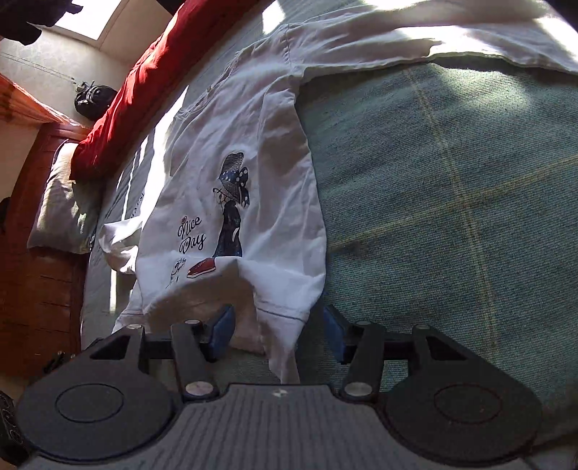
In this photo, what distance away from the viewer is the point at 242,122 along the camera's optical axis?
323mm

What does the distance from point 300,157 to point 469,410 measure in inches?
8.93

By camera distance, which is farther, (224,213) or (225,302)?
(224,213)

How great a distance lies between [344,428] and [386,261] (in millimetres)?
139

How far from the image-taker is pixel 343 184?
200 millimetres

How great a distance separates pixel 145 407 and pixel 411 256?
16.1 cm

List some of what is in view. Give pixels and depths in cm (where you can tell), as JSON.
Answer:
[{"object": "wooden headboard", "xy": [39, 282]}, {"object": "pillow", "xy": [65, 202], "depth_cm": 100.8}]

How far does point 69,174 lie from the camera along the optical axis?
3.454 ft

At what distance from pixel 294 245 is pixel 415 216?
9.6 centimetres

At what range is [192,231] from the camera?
342 millimetres

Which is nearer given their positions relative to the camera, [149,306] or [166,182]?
[149,306]

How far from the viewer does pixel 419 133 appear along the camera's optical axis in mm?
164

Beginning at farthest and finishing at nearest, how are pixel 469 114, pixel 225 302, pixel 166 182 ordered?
pixel 166 182 → pixel 225 302 → pixel 469 114

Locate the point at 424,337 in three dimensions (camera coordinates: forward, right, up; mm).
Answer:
(76, 47, -29)

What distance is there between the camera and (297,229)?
0.214 metres

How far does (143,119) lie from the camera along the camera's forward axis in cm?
79.1

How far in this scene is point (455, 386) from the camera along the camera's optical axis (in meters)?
0.049

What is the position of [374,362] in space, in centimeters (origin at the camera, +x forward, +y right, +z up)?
(6.9, 2.7, -3.3)
